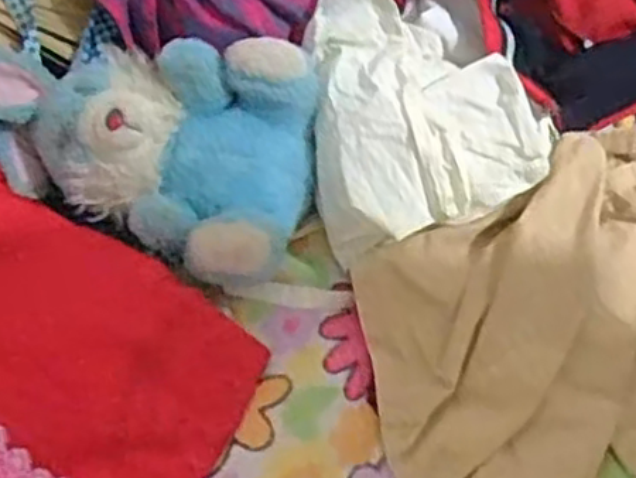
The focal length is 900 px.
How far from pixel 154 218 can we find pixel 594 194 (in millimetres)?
353

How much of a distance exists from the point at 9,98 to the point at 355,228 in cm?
30.5

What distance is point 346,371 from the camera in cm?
69.8

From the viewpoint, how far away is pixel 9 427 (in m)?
0.611

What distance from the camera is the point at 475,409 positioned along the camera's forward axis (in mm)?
671

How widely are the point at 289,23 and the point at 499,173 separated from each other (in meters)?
0.218

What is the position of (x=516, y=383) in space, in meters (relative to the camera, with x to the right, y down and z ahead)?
(0.145, 0.105, 0.681)

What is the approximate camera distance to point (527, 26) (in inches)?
32.55

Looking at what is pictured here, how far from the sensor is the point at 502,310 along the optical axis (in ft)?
2.289

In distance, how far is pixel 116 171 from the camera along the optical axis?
69.3cm

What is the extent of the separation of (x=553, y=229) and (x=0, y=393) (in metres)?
0.429

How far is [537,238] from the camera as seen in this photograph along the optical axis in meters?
0.710

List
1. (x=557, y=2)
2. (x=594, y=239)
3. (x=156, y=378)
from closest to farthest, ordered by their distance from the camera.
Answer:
1. (x=156, y=378)
2. (x=594, y=239)
3. (x=557, y=2)

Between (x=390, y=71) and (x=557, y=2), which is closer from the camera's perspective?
(x=390, y=71)

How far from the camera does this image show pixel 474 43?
2.650 ft

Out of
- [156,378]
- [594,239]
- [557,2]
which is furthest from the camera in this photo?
[557,2]

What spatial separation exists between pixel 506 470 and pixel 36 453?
325 millimetres

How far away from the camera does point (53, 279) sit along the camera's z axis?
2.149 feet

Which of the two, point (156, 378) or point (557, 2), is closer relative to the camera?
point (156, 378)

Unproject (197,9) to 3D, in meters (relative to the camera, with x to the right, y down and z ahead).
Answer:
(-0.101, -0.191, 0.728)

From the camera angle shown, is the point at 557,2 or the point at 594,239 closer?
the point at 594,239

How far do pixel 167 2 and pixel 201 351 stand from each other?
0.932 feet

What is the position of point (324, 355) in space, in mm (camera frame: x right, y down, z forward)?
(4, 89, 703)
